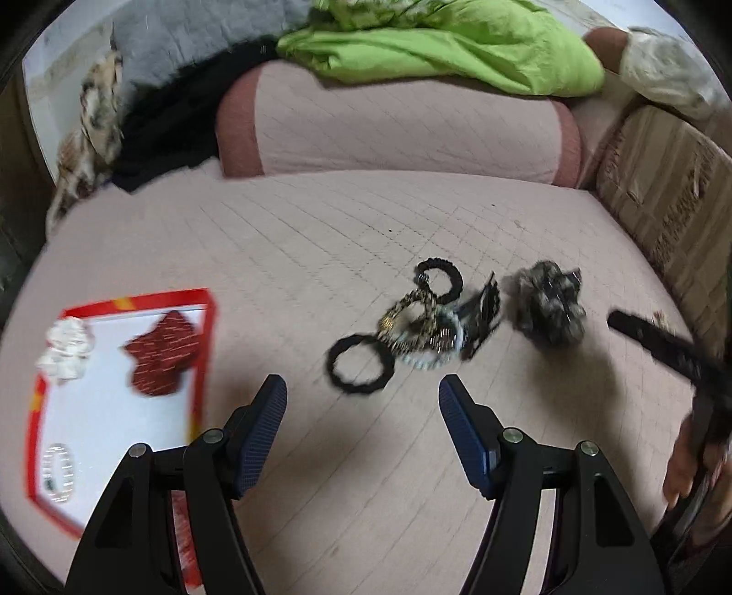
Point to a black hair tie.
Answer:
(359, 364)

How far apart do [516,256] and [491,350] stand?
0.15m

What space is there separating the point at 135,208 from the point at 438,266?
531mm

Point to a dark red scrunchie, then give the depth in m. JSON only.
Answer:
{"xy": [165, 353], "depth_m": 0.175}

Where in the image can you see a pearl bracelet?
(57, 467)

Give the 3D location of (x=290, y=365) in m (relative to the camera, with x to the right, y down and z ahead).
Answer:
(-0.062, 0.048, 0.228)

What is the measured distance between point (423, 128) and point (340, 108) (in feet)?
0.49

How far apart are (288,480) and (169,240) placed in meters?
0.35

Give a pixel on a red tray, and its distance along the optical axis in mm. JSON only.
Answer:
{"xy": [204, 348], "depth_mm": 213}

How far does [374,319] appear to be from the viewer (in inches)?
10.22

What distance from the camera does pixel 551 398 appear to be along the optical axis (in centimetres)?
21.2

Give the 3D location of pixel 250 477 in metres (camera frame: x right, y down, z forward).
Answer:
(-0.034, 0.050, 0.068)

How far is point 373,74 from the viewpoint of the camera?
35.2cm

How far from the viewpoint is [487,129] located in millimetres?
419

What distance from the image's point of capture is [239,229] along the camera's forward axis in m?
0.34

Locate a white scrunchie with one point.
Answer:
(67,348)

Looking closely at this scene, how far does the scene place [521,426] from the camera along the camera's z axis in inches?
7.78

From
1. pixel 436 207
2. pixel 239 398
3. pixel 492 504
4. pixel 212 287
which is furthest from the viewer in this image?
pixel 436 207

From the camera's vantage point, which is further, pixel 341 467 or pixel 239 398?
pixel 239 398

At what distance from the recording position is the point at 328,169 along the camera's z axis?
465 millimetres

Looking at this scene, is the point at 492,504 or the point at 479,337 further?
the point at 479,337

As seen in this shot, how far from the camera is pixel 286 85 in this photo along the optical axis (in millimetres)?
371
